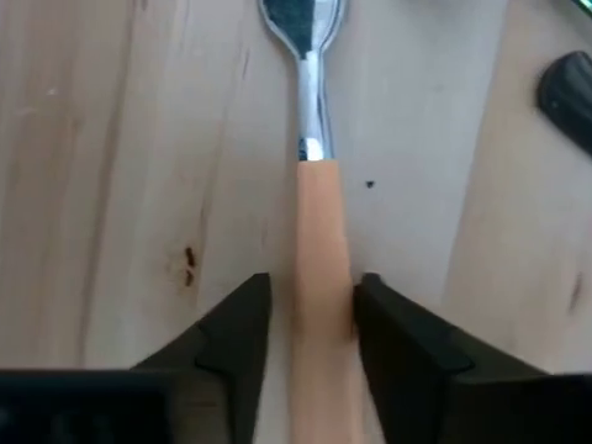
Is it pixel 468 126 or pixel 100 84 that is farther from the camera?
pixel 468 126

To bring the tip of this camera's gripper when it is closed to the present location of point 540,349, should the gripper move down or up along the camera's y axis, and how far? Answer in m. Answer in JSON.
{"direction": "down", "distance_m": 0.020}

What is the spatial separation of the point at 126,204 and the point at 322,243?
0.047m

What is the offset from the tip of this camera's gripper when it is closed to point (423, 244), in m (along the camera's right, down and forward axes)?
(0.031, -0.013, 0.001)

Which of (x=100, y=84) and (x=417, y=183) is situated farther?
(x=417, y=183)

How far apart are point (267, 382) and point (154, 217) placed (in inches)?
2.02

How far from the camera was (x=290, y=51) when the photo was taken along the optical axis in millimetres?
94

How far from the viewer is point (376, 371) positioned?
87 mm

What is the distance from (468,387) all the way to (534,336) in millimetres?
86

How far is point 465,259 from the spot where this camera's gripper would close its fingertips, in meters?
0.045

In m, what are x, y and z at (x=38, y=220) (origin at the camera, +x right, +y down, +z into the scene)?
(-0.059, 0.000, 0.088)

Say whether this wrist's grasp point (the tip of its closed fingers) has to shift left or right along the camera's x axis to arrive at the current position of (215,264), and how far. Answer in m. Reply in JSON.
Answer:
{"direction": "left", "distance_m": 0.024}

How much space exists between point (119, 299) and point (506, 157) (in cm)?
10.9

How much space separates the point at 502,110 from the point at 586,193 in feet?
0.123

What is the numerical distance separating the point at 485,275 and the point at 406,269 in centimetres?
2.6

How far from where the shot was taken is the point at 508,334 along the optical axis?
0.400 ft

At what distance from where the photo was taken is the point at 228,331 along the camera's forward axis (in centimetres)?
7.1

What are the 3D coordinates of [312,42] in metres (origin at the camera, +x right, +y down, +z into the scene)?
(0.004, -0.042, 0.094)

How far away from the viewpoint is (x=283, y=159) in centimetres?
9.7

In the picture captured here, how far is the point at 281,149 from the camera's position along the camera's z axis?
97 millimetres

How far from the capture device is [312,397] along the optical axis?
0.315 ft

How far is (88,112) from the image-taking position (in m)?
0.087

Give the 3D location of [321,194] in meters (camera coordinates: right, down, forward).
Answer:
(0.006, -0.006, 0.093)

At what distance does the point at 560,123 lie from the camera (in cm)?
11.4
